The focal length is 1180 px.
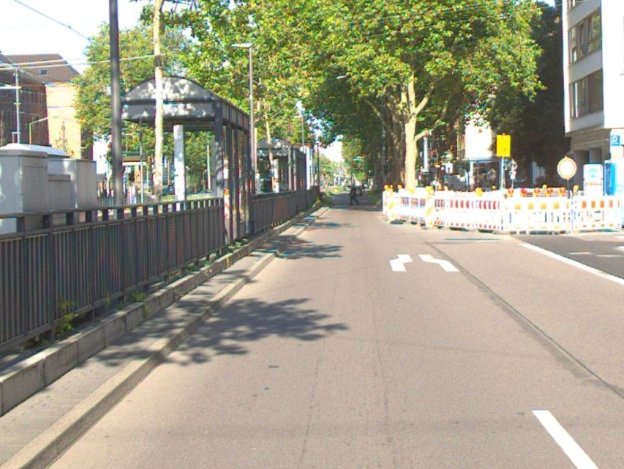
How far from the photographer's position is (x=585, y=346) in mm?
11283

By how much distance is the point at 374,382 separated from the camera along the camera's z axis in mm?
9189

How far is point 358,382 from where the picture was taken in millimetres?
9114

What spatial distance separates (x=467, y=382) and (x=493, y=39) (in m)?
53.2

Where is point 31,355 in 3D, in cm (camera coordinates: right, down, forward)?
(-195, 80, 837)

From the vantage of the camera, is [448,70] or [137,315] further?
[448,70]

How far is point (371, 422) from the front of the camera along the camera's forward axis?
7.70 m

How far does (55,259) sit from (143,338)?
1926mm

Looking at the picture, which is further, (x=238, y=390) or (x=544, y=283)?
(x=544, y=283)

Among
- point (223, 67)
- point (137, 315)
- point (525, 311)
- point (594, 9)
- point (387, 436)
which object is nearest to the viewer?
point (387, 436)

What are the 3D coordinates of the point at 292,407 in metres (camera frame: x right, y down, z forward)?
(-0.13, 1.14, 8.27)

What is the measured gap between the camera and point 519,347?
1112cm

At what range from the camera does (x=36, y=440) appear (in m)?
6.69

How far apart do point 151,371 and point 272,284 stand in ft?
27.6

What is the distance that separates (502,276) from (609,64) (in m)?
35.7

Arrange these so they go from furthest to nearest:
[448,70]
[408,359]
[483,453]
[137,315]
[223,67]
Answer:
[448,70]
[223,67]
[137,315]
[408,359]
[483,453]

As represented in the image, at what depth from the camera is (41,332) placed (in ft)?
28.5

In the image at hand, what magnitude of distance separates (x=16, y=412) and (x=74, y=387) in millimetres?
1022

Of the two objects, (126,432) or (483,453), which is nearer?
(483,453)

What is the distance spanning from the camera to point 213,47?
3159 centimetres

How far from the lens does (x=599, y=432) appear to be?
738cm

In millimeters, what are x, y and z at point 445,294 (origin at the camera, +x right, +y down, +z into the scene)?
(1867, 791, 16496)

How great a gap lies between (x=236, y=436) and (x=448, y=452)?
1.41m
